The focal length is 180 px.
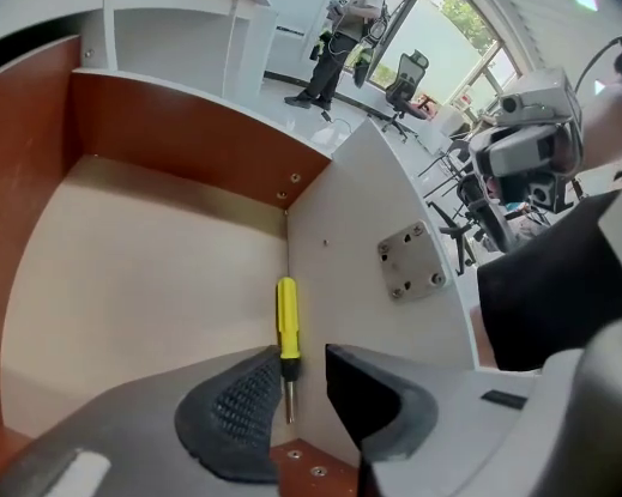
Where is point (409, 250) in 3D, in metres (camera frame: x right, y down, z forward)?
(0.056, 0.001, 0.098)

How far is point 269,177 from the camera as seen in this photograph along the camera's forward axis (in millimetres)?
197

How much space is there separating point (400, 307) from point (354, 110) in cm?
280.8

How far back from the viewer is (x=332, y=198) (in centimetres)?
17.1

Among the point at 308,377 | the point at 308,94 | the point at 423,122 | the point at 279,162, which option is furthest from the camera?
the point at 423,122

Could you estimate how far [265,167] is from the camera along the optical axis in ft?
0.61

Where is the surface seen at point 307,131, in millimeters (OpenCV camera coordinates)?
(-21, -939, 1313)

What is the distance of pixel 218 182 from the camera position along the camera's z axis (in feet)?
0.63

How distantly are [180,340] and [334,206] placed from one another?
177mm

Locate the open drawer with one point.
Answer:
[154, 266]

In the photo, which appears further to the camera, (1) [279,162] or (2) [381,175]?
(1) [279,162]

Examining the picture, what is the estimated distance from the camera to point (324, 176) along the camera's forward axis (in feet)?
0.63

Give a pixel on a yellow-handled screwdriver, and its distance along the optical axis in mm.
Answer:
(287, 323), 164 mm

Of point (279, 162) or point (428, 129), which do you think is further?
point (428, 129)

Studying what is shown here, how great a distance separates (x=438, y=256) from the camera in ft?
0.28

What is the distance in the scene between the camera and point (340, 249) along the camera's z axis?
147 mm

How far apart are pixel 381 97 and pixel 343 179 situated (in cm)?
307.0

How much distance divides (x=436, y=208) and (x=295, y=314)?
154.5 centimetres

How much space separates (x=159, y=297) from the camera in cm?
11.9
